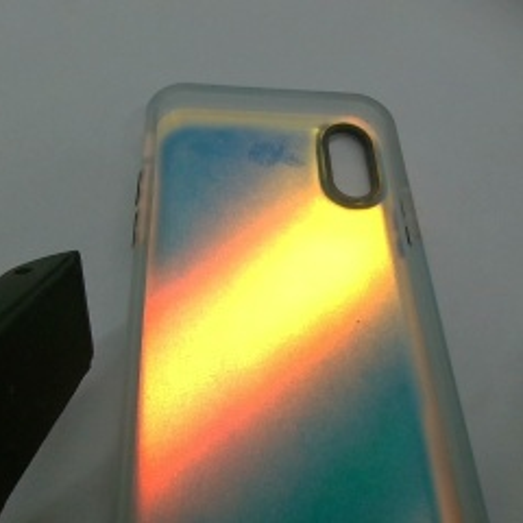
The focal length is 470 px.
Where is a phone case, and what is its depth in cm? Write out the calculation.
Pixel: (290, 327)
Endpoints: (134, 302), (434, 302)
Apparent size = 434 - 134 = 300 px
Physical size ≈ 7.8 cm
Depth = focal length × physical size / apparent size = 470 × 7.8 / 300 = 12.2 cm
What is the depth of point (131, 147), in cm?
13.9
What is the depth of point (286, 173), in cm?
14.2
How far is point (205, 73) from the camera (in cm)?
15.9
